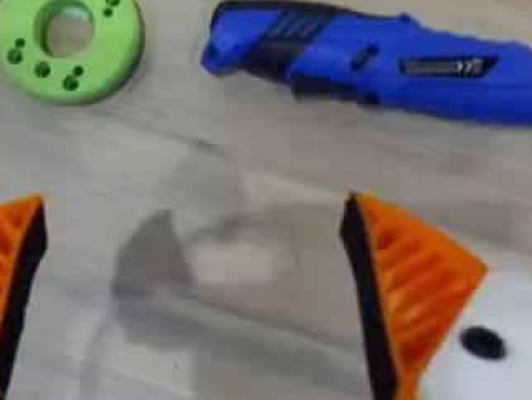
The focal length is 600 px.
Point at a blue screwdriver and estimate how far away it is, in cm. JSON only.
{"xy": [375, 60], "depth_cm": 32.5}
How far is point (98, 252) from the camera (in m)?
0.375
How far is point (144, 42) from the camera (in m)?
0.381
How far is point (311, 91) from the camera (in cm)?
35.3
